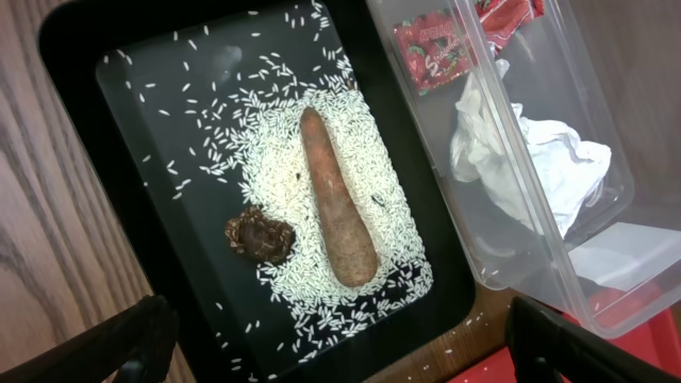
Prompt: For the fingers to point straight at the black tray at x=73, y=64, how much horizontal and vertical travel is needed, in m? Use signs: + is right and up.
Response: -0.170, 0.050

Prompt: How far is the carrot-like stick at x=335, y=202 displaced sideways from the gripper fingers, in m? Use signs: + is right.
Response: -0.003

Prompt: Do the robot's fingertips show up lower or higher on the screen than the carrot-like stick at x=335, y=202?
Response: Lower.

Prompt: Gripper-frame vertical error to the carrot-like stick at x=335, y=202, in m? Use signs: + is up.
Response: -0.035

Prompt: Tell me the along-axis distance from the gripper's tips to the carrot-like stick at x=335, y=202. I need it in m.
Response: 0.134

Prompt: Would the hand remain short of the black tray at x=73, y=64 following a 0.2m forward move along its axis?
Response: No.

